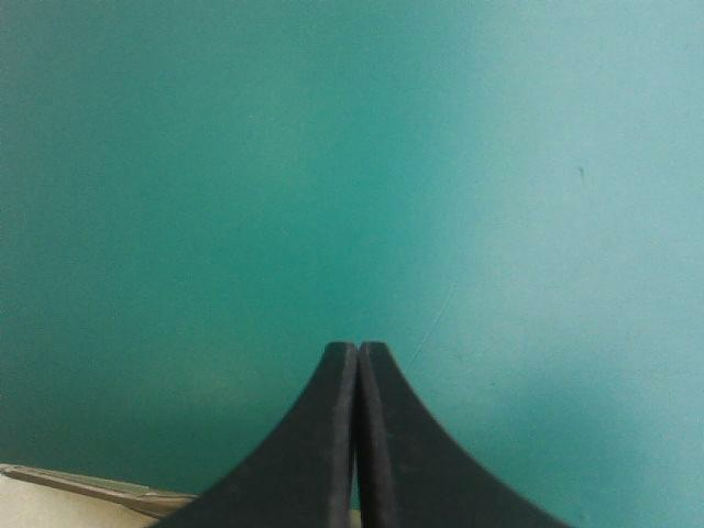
distance from the surface at 448,243 to the surface at 558,19 in cm? 14.9 cm
For the surface at 683,318 and the surface at 370,224, which is farther from the camera? The surface at 370,224
Answer this for the image: the surface at 558,19 closer to the camera than the surface at 596,463? No
i need the depth for the surface at 499,256
In cm, please. 30.1 cm
